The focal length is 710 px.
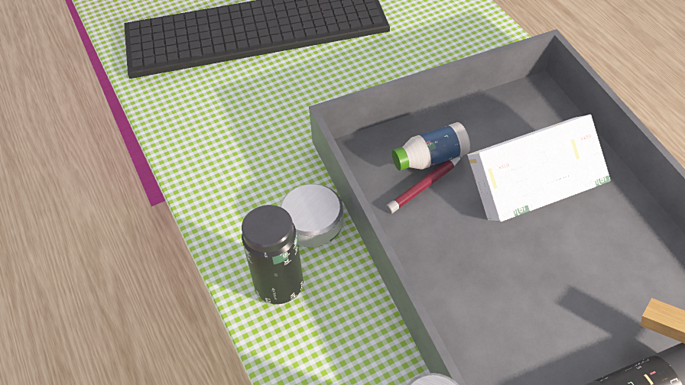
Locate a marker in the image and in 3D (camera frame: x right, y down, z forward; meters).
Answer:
(421, 185), at (0.109, -0.010, 0.977)

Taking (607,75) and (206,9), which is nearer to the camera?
(206,9)

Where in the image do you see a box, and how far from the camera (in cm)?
(539,168), 92.6 cm

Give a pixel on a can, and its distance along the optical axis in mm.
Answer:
[314, 214], 930 mm

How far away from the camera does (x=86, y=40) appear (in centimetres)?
147.2

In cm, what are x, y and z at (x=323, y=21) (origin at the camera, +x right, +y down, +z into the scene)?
(-3.3, -28.6, 119.1)

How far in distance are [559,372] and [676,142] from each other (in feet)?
4.65

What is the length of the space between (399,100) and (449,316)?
338 mm

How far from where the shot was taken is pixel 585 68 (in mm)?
1021

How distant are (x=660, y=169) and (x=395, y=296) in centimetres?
39.2

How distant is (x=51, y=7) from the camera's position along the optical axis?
2469mm

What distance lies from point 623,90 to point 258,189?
1.52m

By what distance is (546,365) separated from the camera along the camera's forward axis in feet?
2.71

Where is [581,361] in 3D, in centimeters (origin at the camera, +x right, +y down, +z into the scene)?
(27.8, 19.7, 82.9)

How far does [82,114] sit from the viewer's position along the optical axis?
214.9 centimetres

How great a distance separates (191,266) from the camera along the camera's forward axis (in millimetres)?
1810

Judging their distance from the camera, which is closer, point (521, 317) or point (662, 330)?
point (662, 330)

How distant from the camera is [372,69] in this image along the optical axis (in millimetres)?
1142

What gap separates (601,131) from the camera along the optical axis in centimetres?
103.4

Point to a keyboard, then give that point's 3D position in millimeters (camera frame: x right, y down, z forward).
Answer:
[245, 32], at (-162, -267, 1186)

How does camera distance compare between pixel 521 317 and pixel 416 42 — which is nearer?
pixel 521 317
